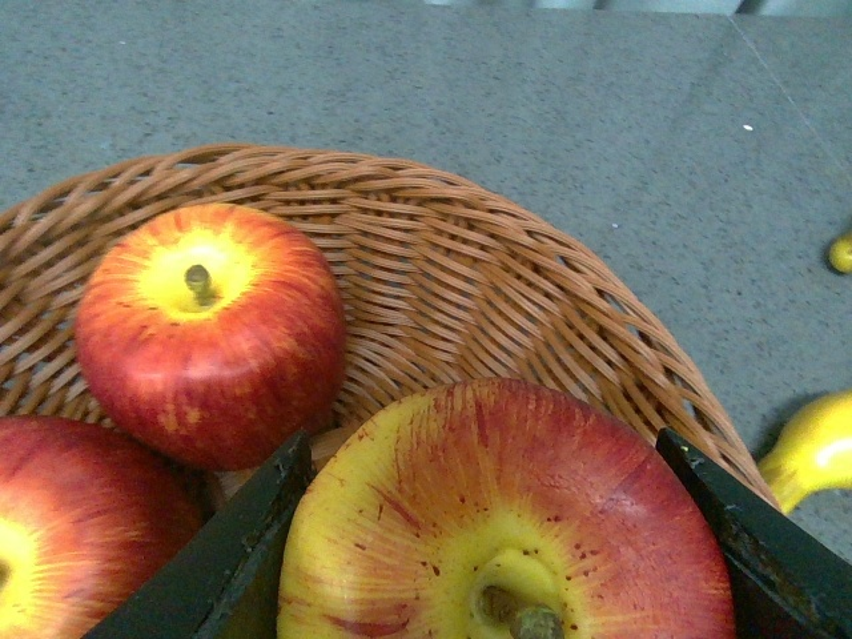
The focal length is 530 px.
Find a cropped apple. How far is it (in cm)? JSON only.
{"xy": [67, 534], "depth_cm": 10.2}
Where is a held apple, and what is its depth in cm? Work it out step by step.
Position in the image: (506, 521)
Opposite edges: (297, 508), (698, 508)
Apparent size = 698 − 297 = 401 px
Physical size ≈ 5.8 cm
Depth = focal length × physical size ÷ apparent size = 530 × 5.8 ÷ 401 = 7.7 cm
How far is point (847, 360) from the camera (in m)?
0.244
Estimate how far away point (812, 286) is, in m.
0.265
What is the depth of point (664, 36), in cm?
38.1
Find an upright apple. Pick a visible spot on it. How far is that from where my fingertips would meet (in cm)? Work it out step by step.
Where the fingertips would meet: pixel (472, 439), depth ≈ 10.2 cm
Upright apple: pixel (211, 334), depth ≈ 12.4 cm
Ahead = object depth − fingertip depth = 12.4 − 10.2 = 2.2 cm
Right of the fingertips ≈ -5.9 cm
Down from the fingertips ≈ -2.0 cm
Distance = √(ahead² + right² + down²) = √(2.2² + (-5.9)² + (-2.0)²) = 6.6 cm
